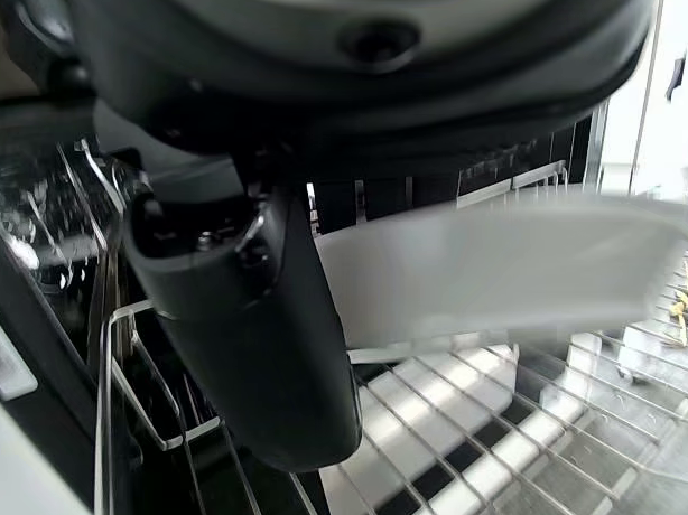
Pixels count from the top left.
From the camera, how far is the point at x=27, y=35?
13.1 cm
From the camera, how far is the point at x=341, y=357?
7.8 cm
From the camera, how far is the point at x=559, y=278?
10.8 cm
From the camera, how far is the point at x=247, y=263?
5.6 cm
